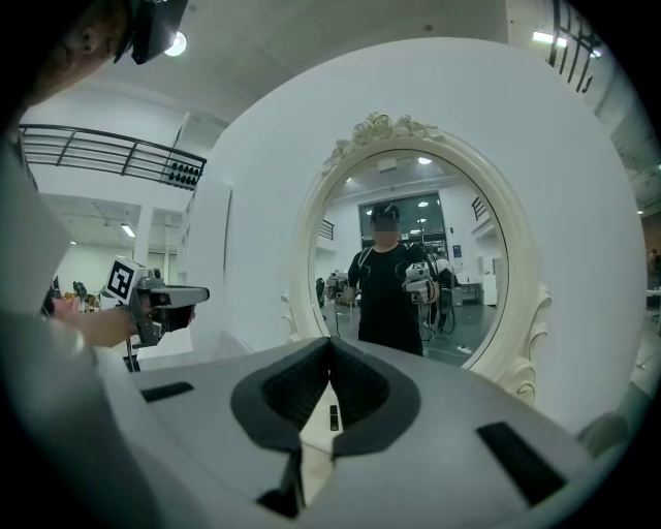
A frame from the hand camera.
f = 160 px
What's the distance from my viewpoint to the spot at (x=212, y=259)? About 878 mm.
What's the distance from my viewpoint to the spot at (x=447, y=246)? About 277 mm.
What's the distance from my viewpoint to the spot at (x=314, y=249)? About 436 mm.
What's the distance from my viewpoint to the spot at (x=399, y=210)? About 333 mm.
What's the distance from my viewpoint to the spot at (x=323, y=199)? About 406 mm.
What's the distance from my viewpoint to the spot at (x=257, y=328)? About 651 mm.
